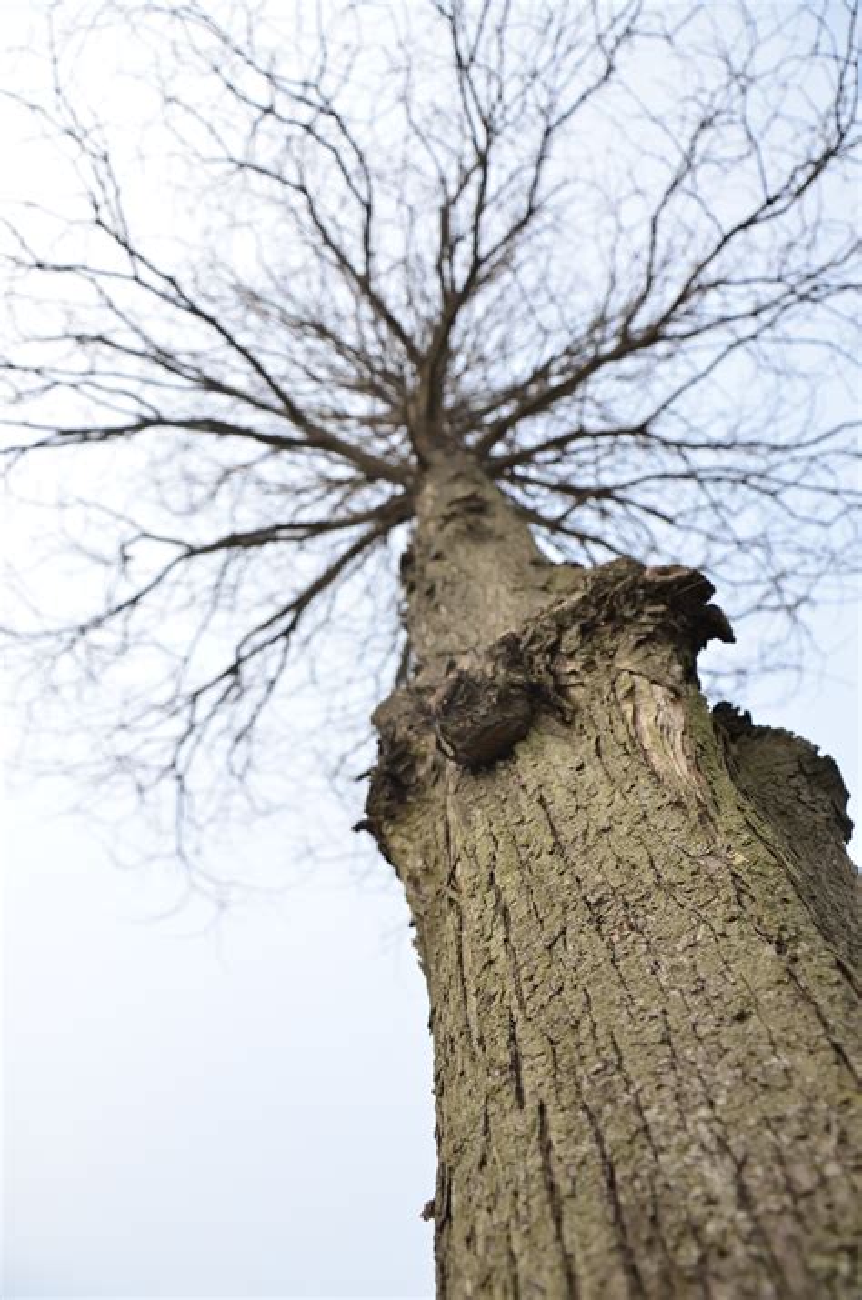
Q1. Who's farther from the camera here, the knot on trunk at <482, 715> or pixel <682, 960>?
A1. the knot on trunk at <482, 715>

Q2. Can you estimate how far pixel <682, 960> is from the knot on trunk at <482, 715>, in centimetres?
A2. about 32.7 centimetres

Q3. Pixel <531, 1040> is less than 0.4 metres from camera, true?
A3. no

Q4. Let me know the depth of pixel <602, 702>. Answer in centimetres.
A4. about 98.2 centimetres

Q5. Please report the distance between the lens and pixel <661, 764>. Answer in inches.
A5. about 35.2 inches

